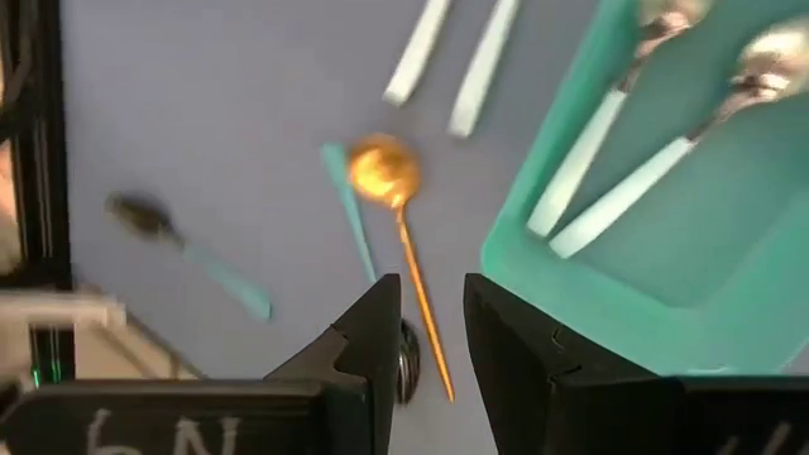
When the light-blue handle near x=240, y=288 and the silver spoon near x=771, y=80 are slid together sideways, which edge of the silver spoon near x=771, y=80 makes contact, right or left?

left

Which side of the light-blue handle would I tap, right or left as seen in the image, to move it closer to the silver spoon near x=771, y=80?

left

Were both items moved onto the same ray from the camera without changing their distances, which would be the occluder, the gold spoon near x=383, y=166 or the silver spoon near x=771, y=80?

the silver spoon

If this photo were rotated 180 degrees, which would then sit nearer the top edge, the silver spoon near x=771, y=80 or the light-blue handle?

the light-blue handle

